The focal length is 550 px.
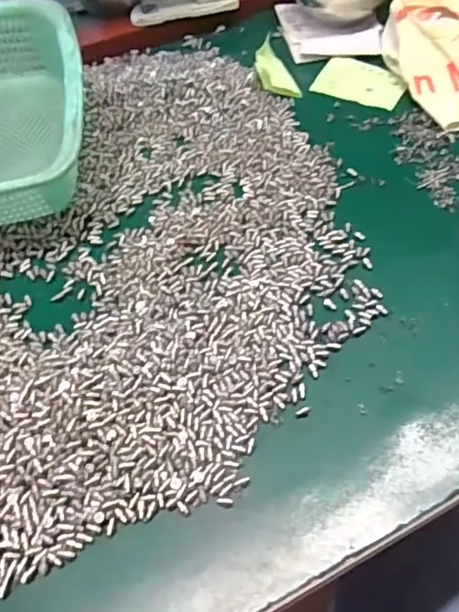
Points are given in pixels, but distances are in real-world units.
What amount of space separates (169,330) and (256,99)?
11.51 inches

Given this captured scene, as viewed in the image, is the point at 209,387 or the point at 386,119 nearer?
the point at 209,387

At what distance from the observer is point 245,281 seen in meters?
0.432

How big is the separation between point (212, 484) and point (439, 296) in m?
0.216

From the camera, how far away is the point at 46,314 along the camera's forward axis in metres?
0.438

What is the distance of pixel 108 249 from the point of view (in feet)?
1.551

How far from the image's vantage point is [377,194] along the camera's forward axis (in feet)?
1.574

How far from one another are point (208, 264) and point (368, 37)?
1.232 feet

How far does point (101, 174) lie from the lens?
1.742ft

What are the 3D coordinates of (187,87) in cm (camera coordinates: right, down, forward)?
(-4.2, -22.5, 57.3)

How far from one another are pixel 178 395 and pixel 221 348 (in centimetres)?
4.6

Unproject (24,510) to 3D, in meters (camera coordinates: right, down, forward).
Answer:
(-0.125, 0.125, 0.339)

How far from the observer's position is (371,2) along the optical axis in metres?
0.617

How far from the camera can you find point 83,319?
42.8 cm

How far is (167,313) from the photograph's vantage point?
416 mm

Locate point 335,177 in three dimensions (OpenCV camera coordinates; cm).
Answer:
(9.7, -11.7, 49.6)

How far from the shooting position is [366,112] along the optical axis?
1.828ft

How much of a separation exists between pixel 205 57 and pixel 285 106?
5.40 inches

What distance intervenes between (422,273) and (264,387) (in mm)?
158

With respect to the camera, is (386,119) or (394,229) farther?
(386,119)

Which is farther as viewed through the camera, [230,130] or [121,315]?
[230,130]

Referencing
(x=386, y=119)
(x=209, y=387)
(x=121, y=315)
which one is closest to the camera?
(x=209, y=387)

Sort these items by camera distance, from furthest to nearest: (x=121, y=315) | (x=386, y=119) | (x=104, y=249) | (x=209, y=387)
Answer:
1. (x=386, y=119)
2. (x=104, y=249)
3. (x=121, y=315)
4. (x=209, y=387)
